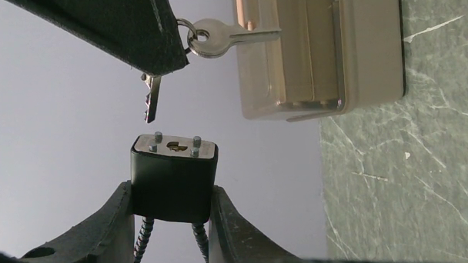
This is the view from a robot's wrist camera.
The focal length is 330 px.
**vertically in the picture, does the small black padlock near (172, 159) go down or up to reach the thin metal key near (222, 35)?
A: down
B: up**
B

**Does the small black padlock near (172, 159) measure under 2 cm across?
A: No
B: Yes**
A

